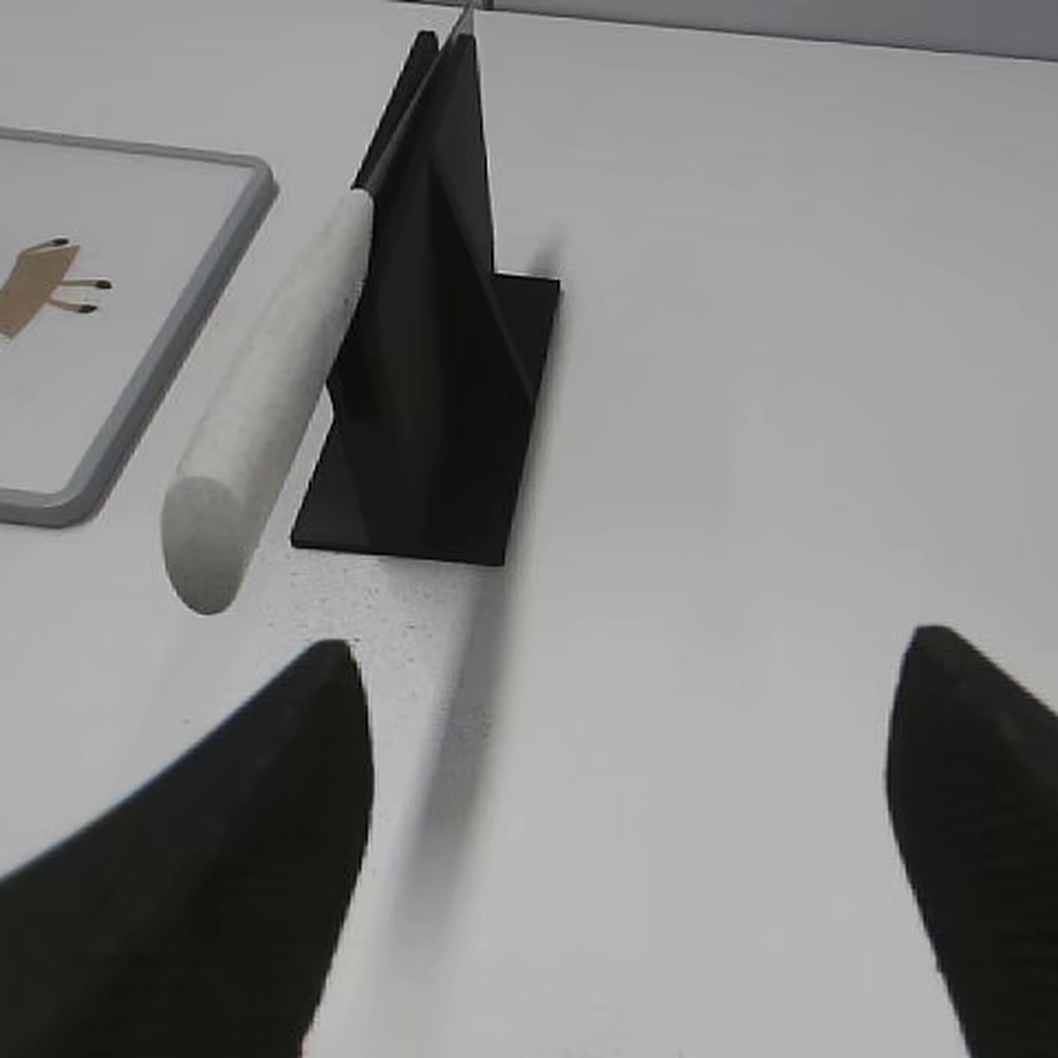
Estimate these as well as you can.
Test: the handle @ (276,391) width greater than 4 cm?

No.

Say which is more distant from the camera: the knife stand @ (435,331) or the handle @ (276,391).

The knife stand is more distant.

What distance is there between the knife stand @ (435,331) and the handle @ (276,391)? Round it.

The distance is about 14 cm.

